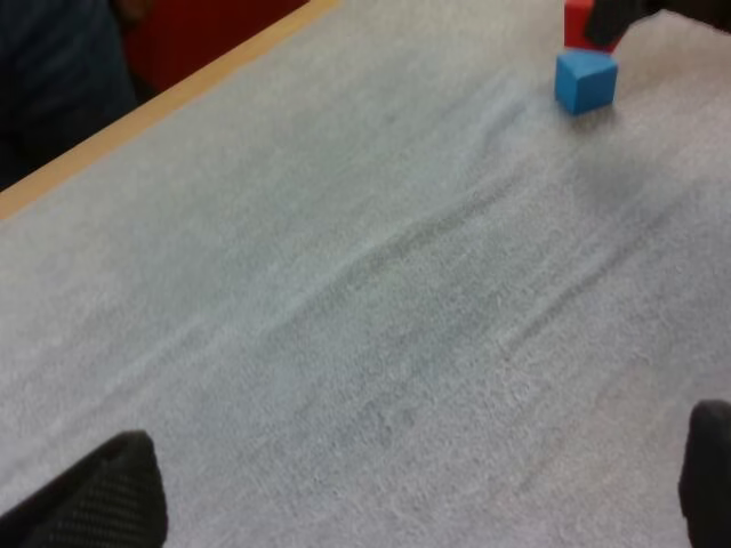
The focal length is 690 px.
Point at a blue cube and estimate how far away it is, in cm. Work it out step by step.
Location: (585, 73)
Edges: (556, 80), (614, 84)
Size in the image = √((614 − 556)² + (84 − 80)²) = 58 px
Real size ≈ 4.8 cm
Distance from the camera = focal length × real size ÷ size in the image = 690 × 4.8 ÷ 58 = 57.1 cm
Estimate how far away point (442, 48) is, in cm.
67.3
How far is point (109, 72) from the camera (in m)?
0.785
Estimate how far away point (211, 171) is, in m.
0.628
